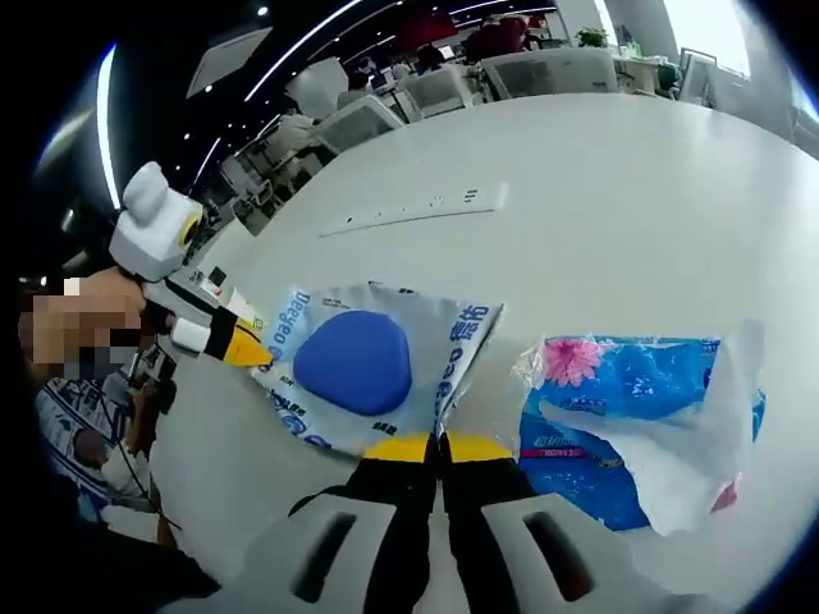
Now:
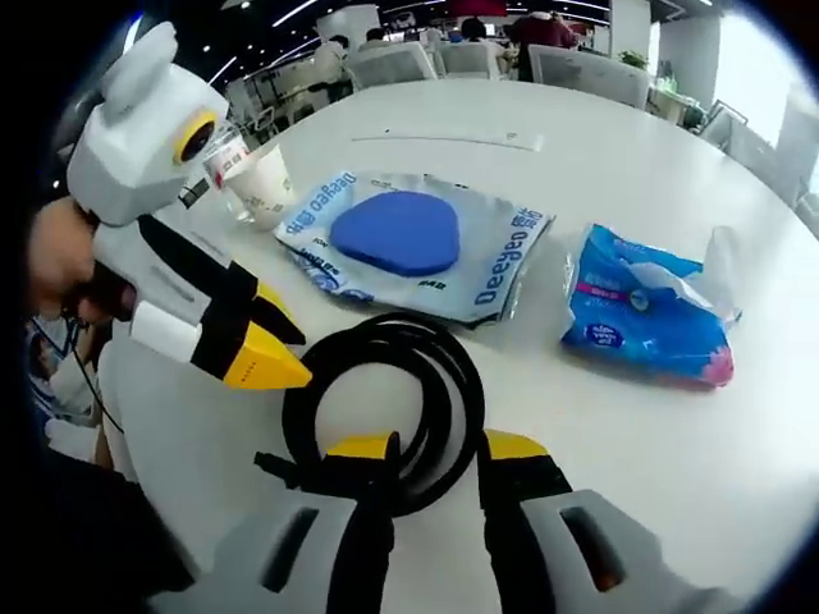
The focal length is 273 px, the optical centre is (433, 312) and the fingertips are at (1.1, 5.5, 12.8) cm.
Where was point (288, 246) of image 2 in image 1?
[261, 385]
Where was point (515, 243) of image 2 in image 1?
[450, 368]
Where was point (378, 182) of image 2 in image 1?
[329, 300]
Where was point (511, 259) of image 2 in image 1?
[446, 390]
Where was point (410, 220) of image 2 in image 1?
[356, 353]
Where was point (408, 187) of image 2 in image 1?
[356, 303]
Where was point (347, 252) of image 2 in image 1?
[311, 389]
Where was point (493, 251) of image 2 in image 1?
[436, 375]
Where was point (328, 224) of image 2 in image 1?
[291, 358]
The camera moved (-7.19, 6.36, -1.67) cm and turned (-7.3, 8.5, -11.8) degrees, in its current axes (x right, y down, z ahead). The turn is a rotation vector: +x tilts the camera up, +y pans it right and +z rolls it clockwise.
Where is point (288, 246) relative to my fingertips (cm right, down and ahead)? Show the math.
Match in image 1: (261, 385)
Lens distortion: too large to triangulate
Estimated depth ≈ 21.3 cm
Right of the camera ≈ -13.0 cm
Down from the camera ≈ -5.9 cm
From the fingertips = (right, down, depth) - fingertips = (-13.0, -5.9, 21.3) - (1.1, 5.5, 12.8) = (-14.1, -11.4, 8.5) cm
If I closed now, would that point be between the fingertips? no
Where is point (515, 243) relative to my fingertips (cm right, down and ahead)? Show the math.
Match in image 1: (450, 368)
Lens distortion: small
Without the rotation = (450, 368) rotated by (7.3, -8.5, 11.8) degrees = (402, 331)
Shift in x = 402 - 515 = -113 px
Pixels from centre = 402 - 433 = -31 px
Depth = (focal length * move right - pixels from centre * move ahead) / shift = (273 * (-7.19) - (-31) * (-1.67)) / (-113) = (-1962.87 - 51.77) / (-113) = -2014.64 / (-113) = 17.8 cm
Right of the camera ≈ 5.6 cm
Down from the camera ≈ -4.8 cm
From the fingertips = (right, down, depth) - fingertips = (5.6, -4.8, 17.8) - (1.1, 5.5, 12.8) = (4.5, -10.3, 5.0) cm
If I closed now, would that point be between the fingertips? no
